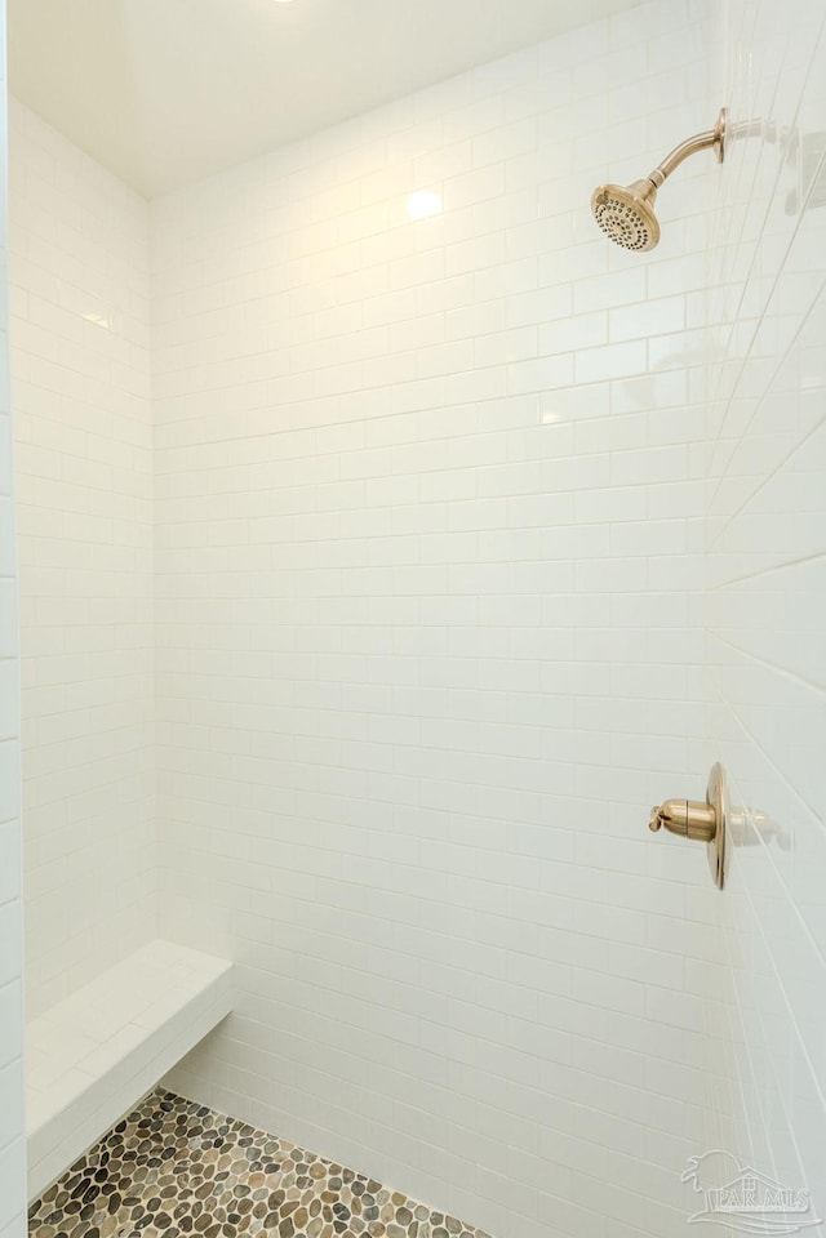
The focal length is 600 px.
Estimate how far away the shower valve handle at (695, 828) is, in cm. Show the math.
Opposite edges: (718, 763), (718, 889)
Physical size: about 17.2 cm
Apparent size = 889 - 763 = 126 px
Depth = focal length * physical size / apparent size = 600 * 17.2 / 126 = 81.9 cm
